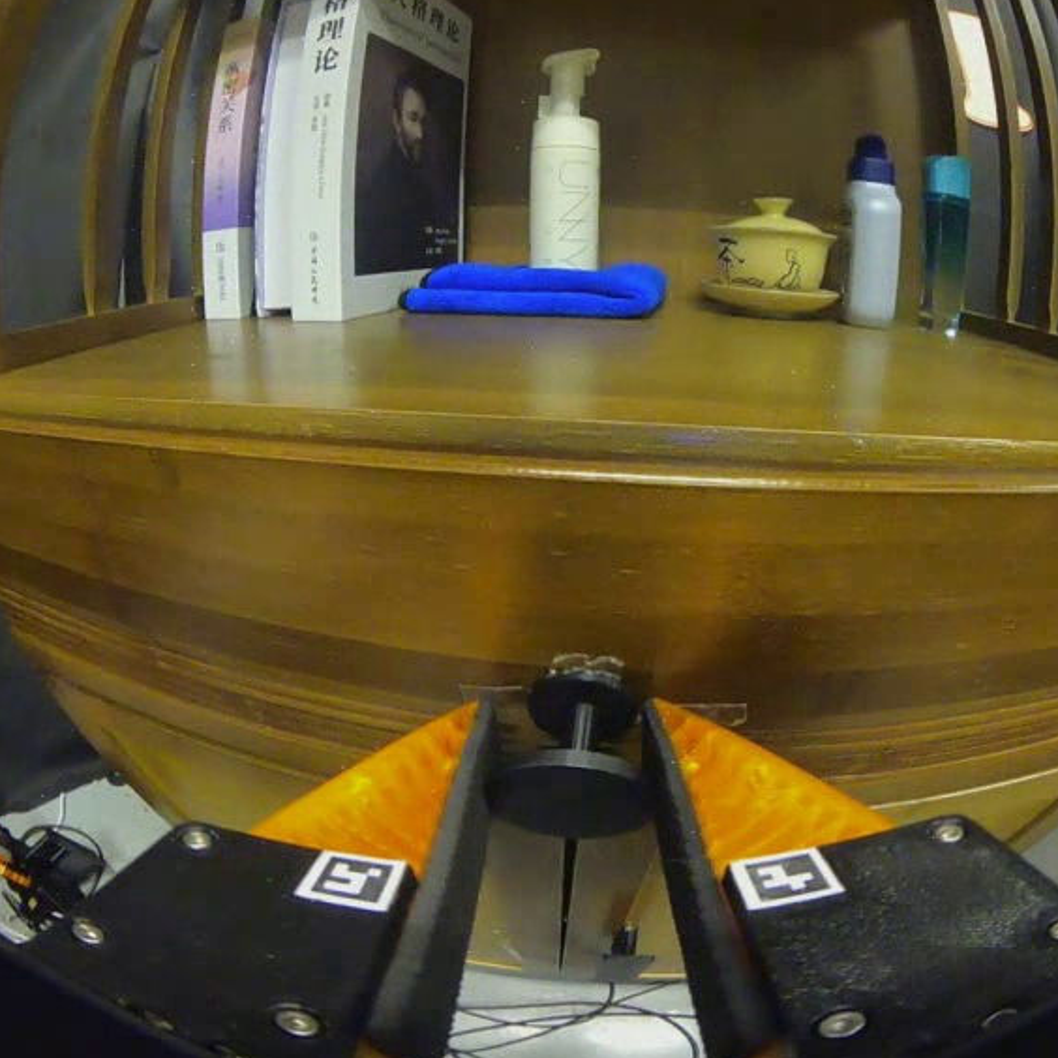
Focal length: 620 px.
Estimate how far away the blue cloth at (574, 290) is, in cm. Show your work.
Physical span ~ 14.2 cm
Edge pixels: (409, 289), (665, 292)
Span in pixels = sqrt((665 - 409)**2 + (292 - 289)**2) = 256 px
Depth = focal length * physical span / span in pixels = 620 * 14.2 / 256 = 34.4 cm
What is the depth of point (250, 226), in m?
0.315
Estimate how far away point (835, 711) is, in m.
0.136
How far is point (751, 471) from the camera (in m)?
0.120
